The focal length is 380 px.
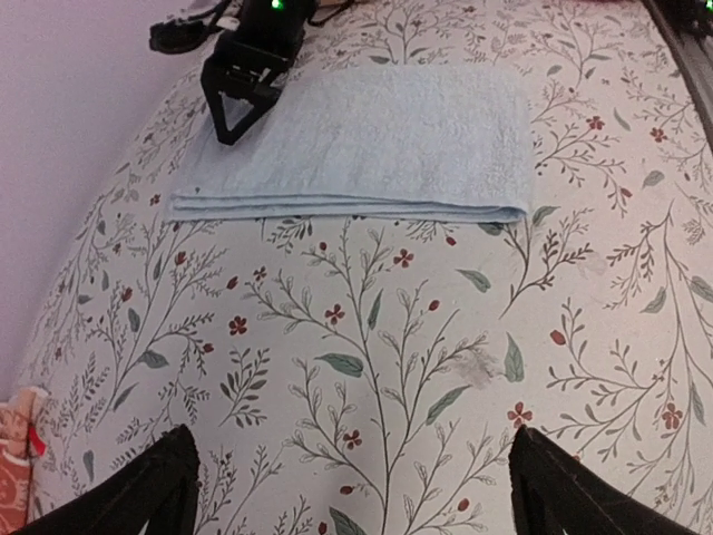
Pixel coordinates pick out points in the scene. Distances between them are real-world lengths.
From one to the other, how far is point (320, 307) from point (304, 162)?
0.433ft

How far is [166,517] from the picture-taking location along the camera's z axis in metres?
0.075

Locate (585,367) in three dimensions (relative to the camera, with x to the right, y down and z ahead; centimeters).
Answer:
(14.3, 6.5, 19.8)

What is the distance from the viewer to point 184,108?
18.57 inches

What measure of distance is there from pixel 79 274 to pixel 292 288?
0.302m

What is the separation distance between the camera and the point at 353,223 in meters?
0.295

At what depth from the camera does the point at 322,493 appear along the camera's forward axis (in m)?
0.208

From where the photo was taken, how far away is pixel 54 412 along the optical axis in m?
0.298

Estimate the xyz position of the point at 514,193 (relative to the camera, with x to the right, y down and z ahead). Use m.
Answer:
(0.120, -0.051, 0.264)

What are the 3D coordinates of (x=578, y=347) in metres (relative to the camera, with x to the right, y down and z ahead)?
(0.141, 0.053, 0.205)

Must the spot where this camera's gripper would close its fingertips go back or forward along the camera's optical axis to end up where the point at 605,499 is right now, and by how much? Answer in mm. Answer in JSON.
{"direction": "back", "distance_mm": 40}

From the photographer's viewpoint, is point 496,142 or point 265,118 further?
point 265,118

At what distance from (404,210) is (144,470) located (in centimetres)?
24.5

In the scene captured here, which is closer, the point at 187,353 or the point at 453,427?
the point at 453,427

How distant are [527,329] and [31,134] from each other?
574 millimetres

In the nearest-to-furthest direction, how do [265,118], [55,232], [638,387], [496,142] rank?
[638,387], [496,142], [265,118], [55,232]

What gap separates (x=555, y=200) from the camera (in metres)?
0.254

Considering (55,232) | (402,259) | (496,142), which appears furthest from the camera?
(55,232)

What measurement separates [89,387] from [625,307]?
1.501ft

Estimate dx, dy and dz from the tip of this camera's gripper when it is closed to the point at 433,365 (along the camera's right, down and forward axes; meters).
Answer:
(0.050, 0.012, 0.134)

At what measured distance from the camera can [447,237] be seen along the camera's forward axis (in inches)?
10.48

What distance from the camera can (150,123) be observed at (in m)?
0.488

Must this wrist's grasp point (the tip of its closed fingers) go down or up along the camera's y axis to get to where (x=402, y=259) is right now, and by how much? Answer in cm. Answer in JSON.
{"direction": "up", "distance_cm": 5.4}

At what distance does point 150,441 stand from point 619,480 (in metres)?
0.335

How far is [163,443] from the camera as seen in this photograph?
79mm

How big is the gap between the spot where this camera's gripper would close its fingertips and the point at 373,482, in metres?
0.138

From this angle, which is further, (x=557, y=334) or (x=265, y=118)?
(x=265, y=118)
